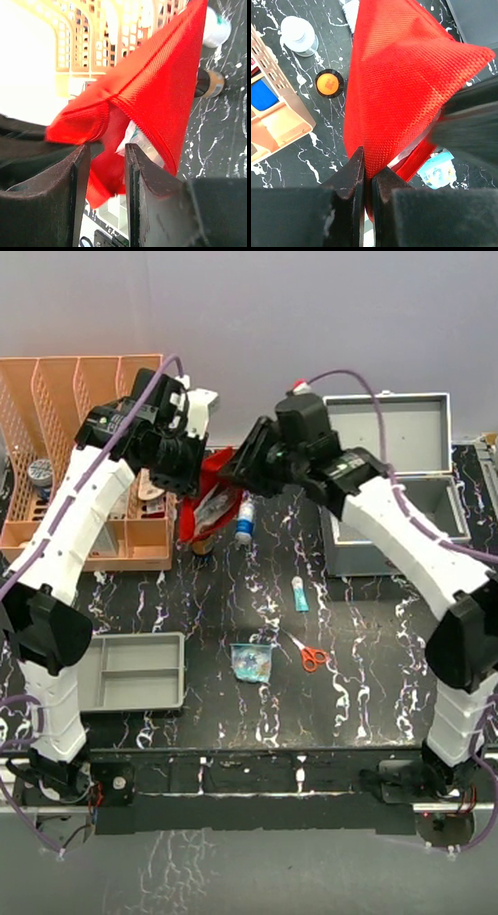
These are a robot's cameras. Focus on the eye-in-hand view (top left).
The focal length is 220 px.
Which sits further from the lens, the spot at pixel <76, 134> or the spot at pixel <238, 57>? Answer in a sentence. The spot at pixel <238, 57> is more distant.
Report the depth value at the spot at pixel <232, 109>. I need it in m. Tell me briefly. Close to 0.348 metres.
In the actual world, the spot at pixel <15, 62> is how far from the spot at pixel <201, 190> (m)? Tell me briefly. About 0.674 metres apart.
